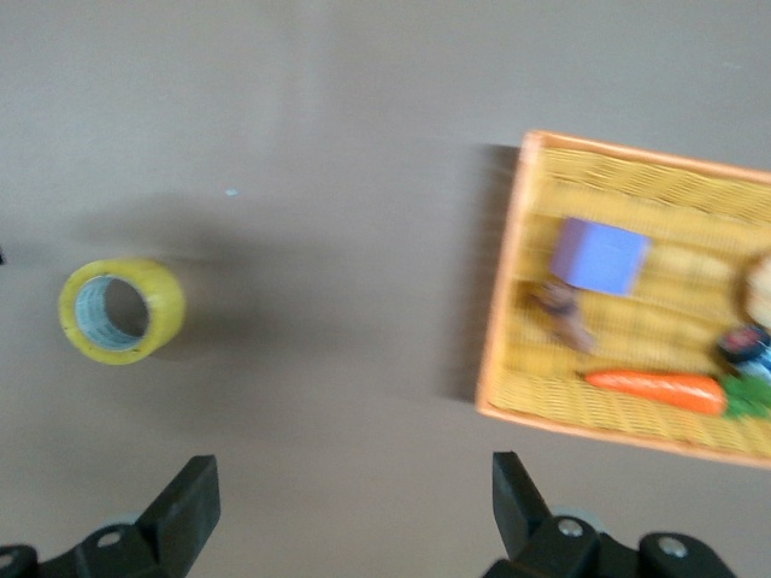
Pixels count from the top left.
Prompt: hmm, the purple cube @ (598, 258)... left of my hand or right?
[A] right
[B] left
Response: [A]

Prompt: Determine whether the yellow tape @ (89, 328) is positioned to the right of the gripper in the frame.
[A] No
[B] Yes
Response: [A]

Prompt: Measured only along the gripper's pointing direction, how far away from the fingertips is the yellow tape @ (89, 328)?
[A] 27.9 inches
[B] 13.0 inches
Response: [B]

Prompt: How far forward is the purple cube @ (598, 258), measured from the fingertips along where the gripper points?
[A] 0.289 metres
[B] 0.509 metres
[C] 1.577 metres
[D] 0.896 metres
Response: [A]

